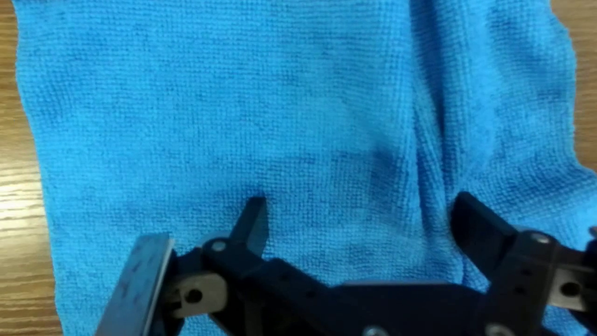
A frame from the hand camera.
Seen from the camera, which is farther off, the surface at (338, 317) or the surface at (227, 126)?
surface at (227, 126)
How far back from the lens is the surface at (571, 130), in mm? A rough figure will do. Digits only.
161
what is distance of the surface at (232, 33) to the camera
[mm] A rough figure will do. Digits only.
150
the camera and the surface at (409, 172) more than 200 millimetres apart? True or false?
false
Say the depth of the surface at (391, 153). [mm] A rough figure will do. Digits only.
153
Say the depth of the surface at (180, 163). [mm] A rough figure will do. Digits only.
158
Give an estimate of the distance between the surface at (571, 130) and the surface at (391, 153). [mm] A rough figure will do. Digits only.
88
